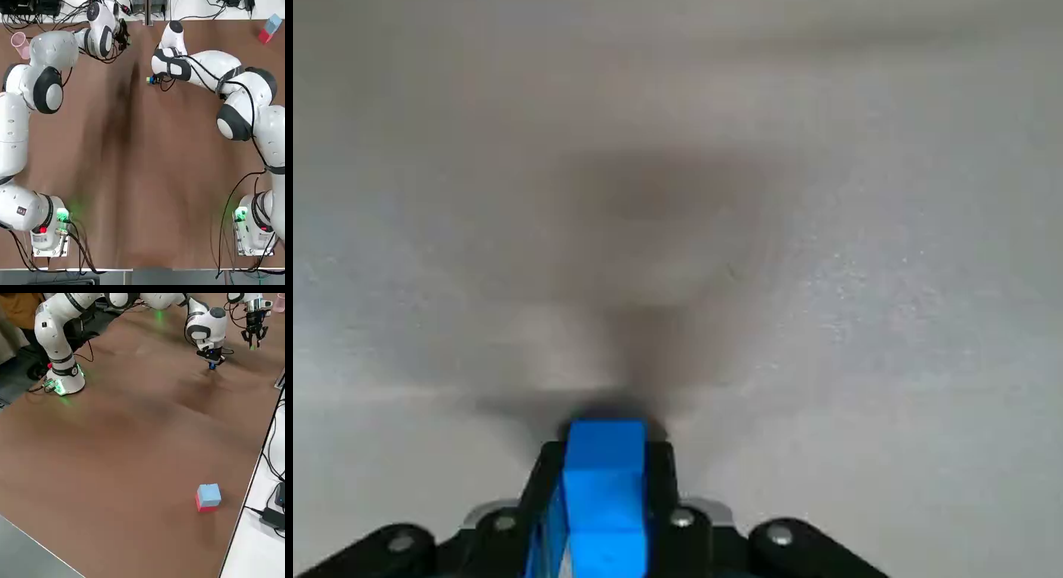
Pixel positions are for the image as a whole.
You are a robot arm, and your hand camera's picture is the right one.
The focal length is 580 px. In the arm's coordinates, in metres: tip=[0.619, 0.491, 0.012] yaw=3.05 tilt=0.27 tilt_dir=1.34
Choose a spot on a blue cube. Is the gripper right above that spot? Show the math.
Blue cube: at (606, 481)
Where the gripper would land: (611, 467)
Gap right in the image ~ 0.001 m
Gap up in the image ~ 0.014 m (as if seen from straight overhead; perspective puts the point's pixel below the landing spot)
Image right, in the arm's axes = (cos(yaw), sin(yaw)) = (cos(3.05), sin(3.05)) = (-0.996, 0.091)
Image up, in the arm's axes = (-sin(yaw), cos(yaw)) = (-0.091, -0.996)
Move = gap right * image right + gap up * image up = 0.001 * (-0.996, 0.091) + 0.014 * (-0.091, -0.996) = (-0.002, -0.014) m
Goal = tip + move = (0.619, 0.491) + (-0.002, -0.014) = (0.617, 0.477) m
Length of the move = sqrt((-0.002)**2 + (-0.014)**2) = 0.014 m
Lined up (within 0.02 m)? 0.014 < 0.02, so yes
